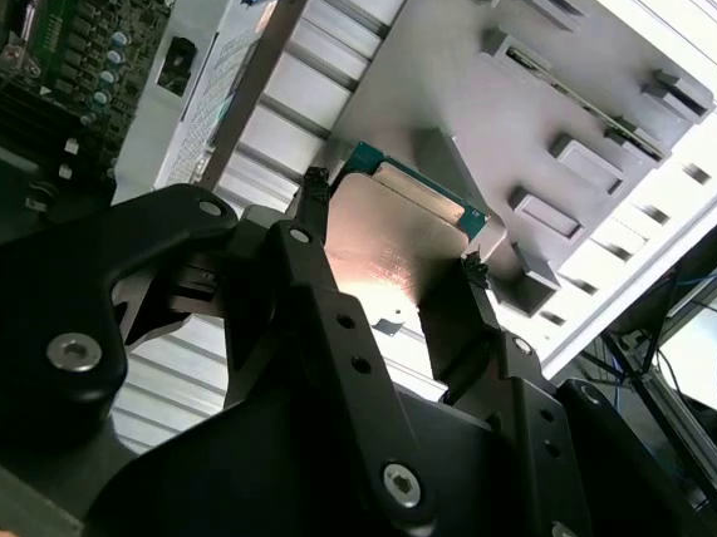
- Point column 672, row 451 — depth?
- 183.2 cm.
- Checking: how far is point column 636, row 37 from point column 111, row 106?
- 34.8 cm.
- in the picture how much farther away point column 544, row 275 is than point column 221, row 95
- 10.5 cm.
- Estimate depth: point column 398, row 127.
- 35.5 cm.
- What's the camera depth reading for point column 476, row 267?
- 14.7 cm.
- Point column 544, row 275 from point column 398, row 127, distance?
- 15.6 cm.
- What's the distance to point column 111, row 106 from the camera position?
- 32.8 cm.
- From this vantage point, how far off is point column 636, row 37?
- 32.6 cm.
